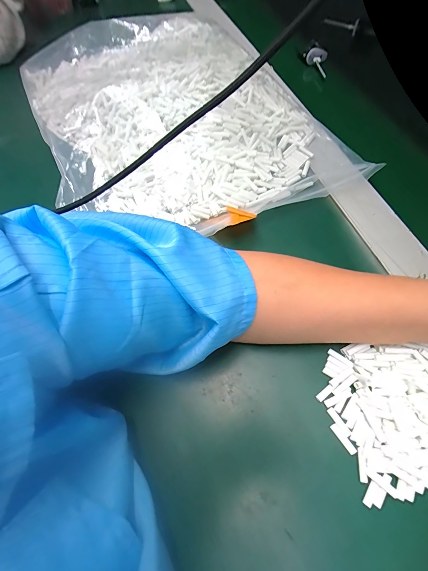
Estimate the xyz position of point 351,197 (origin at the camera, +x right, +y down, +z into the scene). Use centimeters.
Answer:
(15.4, -9.8, 31.4)

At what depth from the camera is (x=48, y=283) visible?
14.0 cm

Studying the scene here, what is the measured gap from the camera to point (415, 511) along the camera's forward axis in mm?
194

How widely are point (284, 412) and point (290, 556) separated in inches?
3.52

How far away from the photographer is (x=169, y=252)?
183 mm

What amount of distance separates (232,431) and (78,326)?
0.156 meters

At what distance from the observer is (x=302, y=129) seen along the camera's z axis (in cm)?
37.3

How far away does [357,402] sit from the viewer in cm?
22.5

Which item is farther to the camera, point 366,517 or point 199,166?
point 199,166

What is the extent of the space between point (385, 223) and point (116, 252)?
0.911 ft

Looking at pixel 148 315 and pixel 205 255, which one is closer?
pixel 148 315

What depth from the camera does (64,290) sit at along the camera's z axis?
14.0cm

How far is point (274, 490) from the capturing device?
0.212m

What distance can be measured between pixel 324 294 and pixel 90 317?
0.522ft

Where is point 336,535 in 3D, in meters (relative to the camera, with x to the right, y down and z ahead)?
(0.084, 0.172, 0.194)

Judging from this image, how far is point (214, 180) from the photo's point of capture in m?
0.332

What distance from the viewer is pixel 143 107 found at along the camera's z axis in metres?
0.374

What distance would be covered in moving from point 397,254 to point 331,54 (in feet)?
1.294

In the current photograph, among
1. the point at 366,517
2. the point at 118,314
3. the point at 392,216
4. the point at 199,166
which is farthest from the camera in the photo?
the point at 199,166

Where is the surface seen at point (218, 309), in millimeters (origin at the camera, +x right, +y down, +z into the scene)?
(3, 16, 189)

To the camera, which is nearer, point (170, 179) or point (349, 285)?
point (349, 285)

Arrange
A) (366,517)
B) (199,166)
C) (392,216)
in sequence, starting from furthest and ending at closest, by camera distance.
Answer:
1. (199,166)
2. (392,216)
3. (366,517)

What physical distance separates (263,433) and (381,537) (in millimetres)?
96
